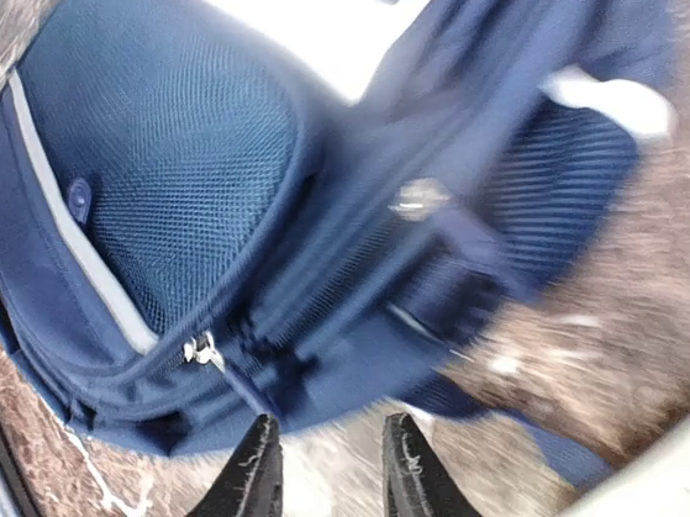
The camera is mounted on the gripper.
Along the gripper's own axes, the bag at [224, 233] is offset from the fingertips by 35 mm left, 26 mm up and 57 mm forward.
Measured sideways from the fingers, the position of the strap at [437, 396] is 51 mm right.
In the gripper's forward direction, the gap from the tips to the strap at [437, 396] measures 75 mm.
